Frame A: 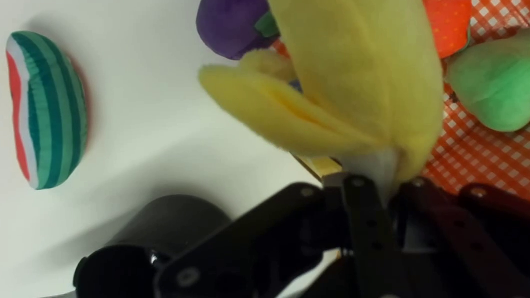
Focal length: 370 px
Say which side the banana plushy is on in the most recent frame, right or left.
right

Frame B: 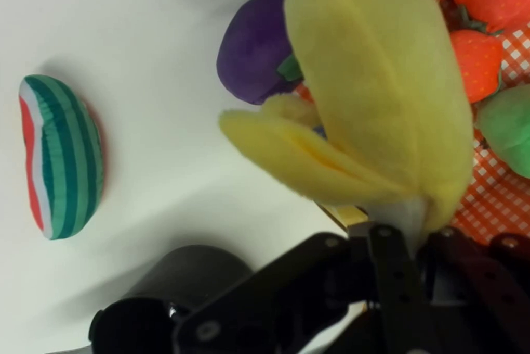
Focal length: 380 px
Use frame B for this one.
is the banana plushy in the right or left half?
right

